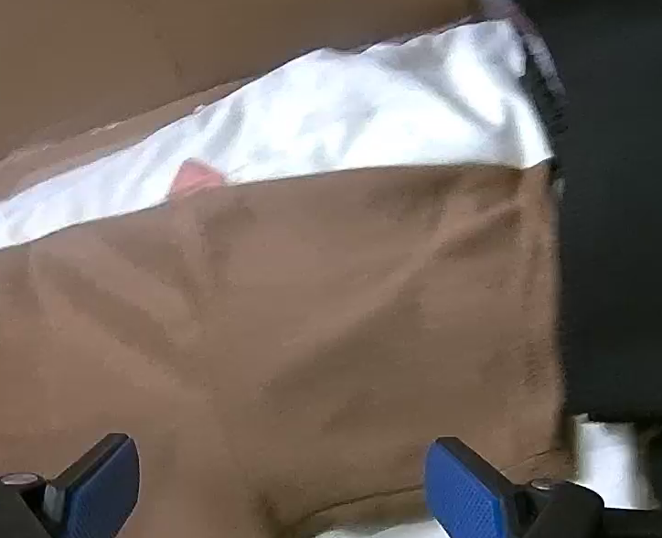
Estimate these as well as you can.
Q: I'd like to know which is nearer the camera: the spot at pixel (103, 391) or the spot at pixel (293, 149). Answer in a sentence.
A: The spot at pixel (103, 391) is closest.
Q: I'd like to know which is nearer the camera: the spot at pixel (529, 320) or the spot at pixel (516, 67). Answer in a sentence.
A: The spot at pixel (529, 320) is closest.
Q: I'd like to know which is nearer the camera: the spot at pixel (218, 316) or the spot at pixel (32, 242). Answer in a sentence.
A: The spot at pixel (218, 316) is closest.
Q: How far is the spot at pixel (126, 266) from where the picture was taken in mm? Answer in a sentence.
A: It's about 401mm away.
Q: Kindly provide the distance between the spot at pixel (126, 266) and the spot at pixel (529, 320). Report lengths in mm. Answer in a sentence.
A: I get 241mm.
Q: Report the point-to-point distance between the spot at pixel (293, 149) and the spot at pixel (103, 391). Report lengths in mm. Tell me briefly.
A: 181mm or so.
